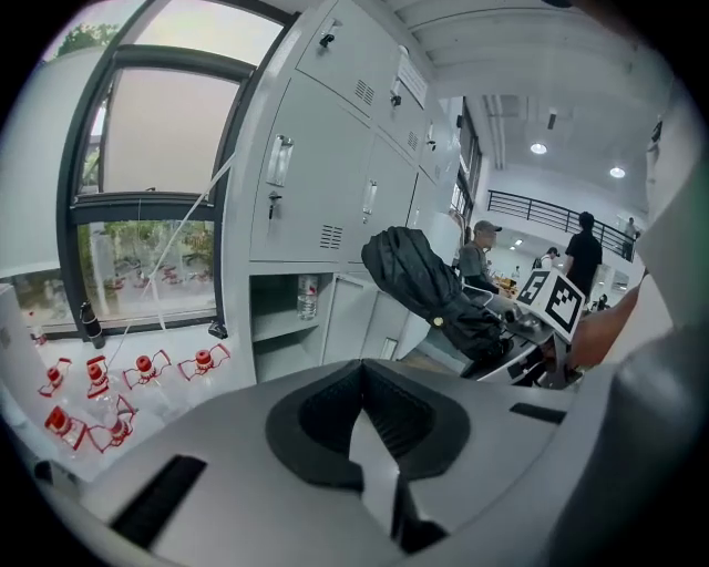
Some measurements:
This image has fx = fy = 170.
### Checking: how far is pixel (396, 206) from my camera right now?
Pixel (396, 206) sits about 62 centimeters away.

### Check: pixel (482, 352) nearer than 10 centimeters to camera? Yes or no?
no

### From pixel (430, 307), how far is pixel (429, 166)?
Just about 82 centimeters.

